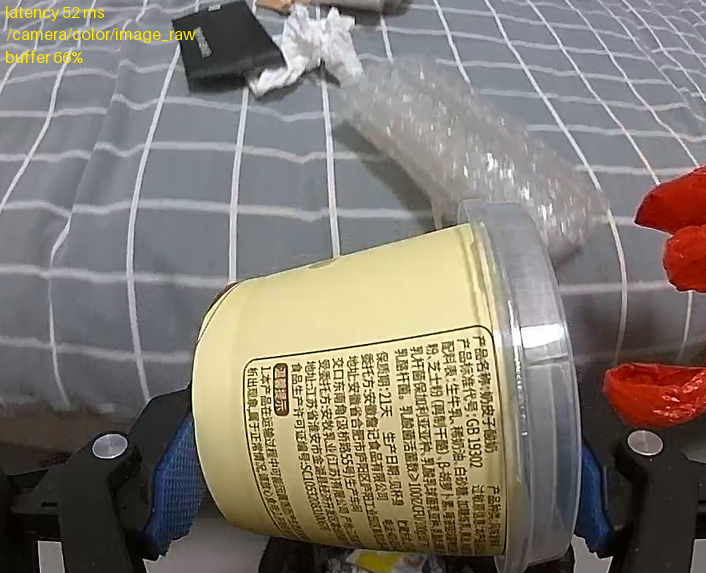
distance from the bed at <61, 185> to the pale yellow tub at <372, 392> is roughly 22.8 cm
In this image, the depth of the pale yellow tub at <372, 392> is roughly 8.1 cm.
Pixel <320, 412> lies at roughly 8.3 cm from the camera.
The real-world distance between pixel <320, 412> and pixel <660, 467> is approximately 5.9 cm.
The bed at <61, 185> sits 22.8 cm from the camera.
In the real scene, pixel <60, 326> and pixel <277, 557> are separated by 28.6 cm, point to point.
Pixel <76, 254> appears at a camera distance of 21.2 cm.
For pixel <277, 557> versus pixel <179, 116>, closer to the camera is pixel <179, 116>.
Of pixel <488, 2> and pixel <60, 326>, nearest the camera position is pixel <60, 326>.
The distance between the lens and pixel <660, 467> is 6.7 cm.
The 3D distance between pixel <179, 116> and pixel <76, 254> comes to 9.6 cm.
